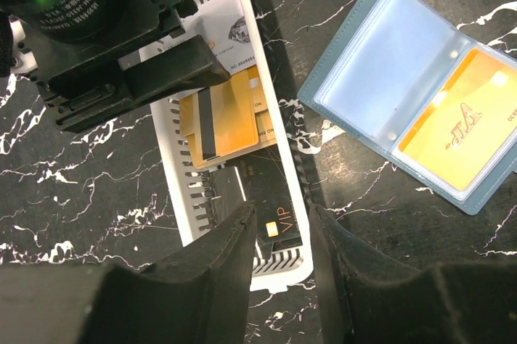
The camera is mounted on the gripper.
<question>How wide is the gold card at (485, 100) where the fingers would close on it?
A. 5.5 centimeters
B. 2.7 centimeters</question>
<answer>A</answer>
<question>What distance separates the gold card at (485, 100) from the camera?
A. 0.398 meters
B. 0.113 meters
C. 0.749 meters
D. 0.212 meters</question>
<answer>D</answer>
